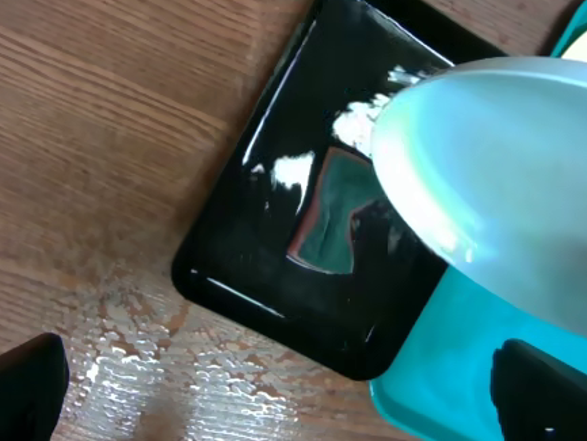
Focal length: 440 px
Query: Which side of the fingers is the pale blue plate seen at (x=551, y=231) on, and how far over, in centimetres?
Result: 14.4 to the right
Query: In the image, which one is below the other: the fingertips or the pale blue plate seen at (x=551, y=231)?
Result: the fingertips
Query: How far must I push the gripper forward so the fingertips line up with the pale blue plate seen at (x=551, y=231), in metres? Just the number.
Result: 0.132
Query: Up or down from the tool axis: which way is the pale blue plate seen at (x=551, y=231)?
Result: down
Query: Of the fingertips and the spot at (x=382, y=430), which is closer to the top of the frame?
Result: the fingertips
